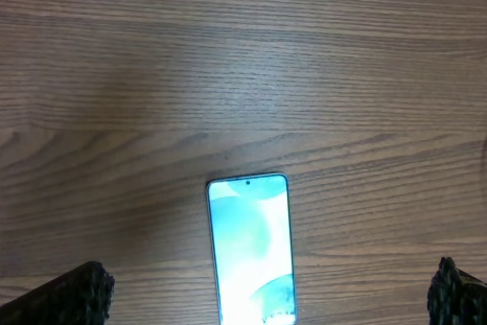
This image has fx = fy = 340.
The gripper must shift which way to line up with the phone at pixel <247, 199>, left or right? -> Left
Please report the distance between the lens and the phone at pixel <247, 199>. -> 30.9 centimetres
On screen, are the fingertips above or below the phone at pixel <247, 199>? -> Below
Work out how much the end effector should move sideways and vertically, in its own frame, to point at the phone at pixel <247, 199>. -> 2.5 centimetres to the left / 9.4 centimetres down
